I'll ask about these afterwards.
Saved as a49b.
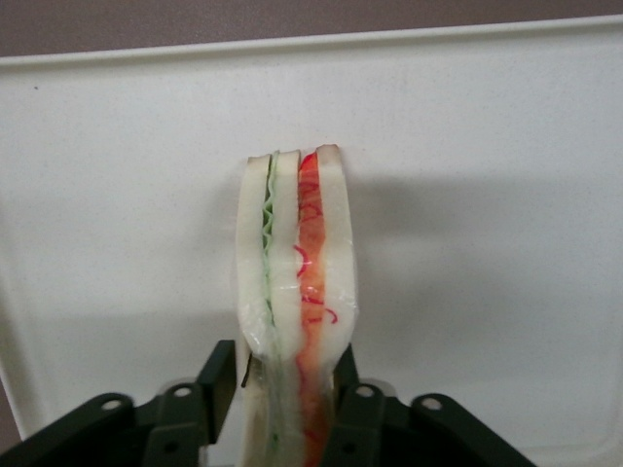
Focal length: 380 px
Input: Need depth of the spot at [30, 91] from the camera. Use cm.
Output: approximately 18.4 centimetres
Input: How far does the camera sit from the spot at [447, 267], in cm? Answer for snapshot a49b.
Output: approximately 20.9 centimetres
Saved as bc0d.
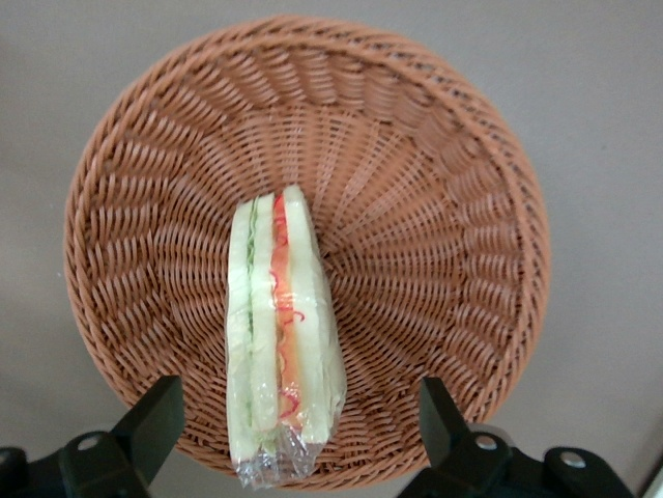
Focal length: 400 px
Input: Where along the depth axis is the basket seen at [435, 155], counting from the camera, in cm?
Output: approximately 25.6 centimetres
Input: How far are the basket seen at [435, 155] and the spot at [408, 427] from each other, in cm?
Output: approximately 18.4 centimetres
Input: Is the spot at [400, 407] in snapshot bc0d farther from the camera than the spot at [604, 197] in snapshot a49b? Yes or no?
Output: yes
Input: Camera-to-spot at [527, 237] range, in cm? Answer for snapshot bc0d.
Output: approximately 22.1 centimetres
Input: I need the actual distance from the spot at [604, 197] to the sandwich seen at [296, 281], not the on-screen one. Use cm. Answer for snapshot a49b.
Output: approximately 17.6 centimetres
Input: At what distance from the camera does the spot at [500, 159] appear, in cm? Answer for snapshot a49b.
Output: approximately 19.4 centimetres
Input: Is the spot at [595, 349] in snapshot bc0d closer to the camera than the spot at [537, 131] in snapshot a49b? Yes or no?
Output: no
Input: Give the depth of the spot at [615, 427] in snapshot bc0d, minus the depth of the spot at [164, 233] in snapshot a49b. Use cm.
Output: 10.7 centimetres
